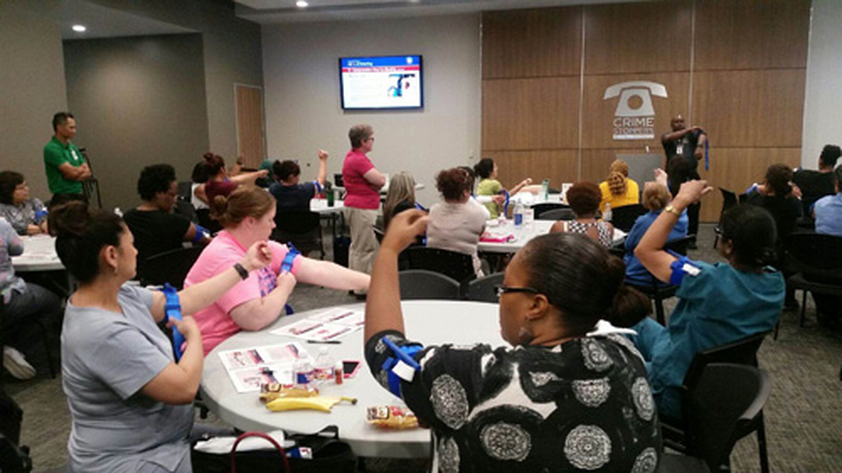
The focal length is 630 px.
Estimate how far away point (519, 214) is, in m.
5.344
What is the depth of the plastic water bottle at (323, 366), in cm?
199.3
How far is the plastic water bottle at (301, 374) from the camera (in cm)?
191.6
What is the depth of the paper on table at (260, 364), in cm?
213.9
